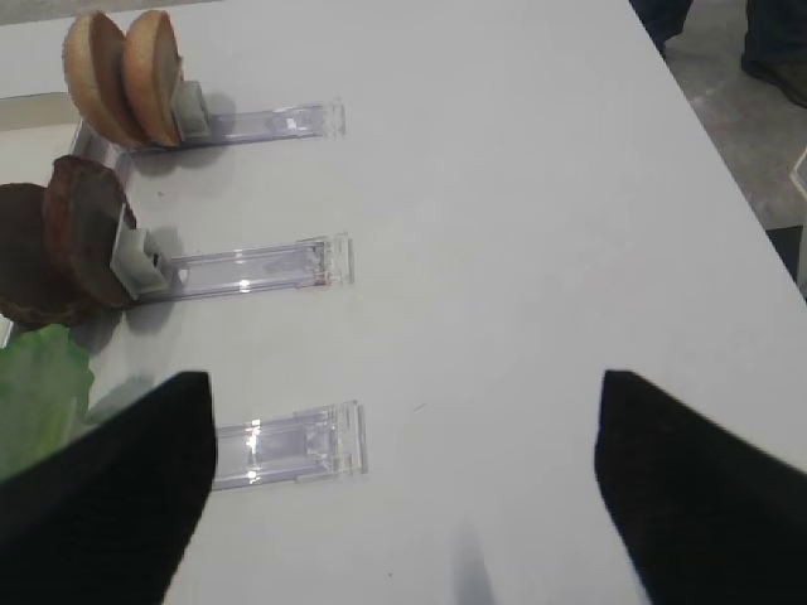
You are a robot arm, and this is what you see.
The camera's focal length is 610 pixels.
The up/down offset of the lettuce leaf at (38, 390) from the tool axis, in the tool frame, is 79 mm down.
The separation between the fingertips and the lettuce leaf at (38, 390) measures 228 mm.
